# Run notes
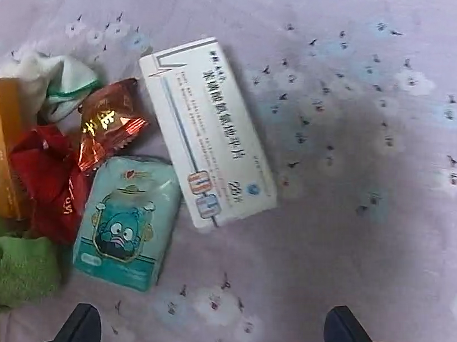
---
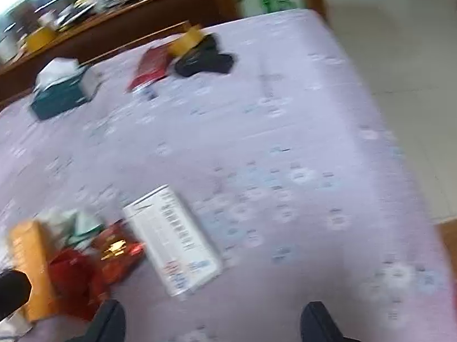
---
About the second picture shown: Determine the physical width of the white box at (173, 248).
5.7 cm
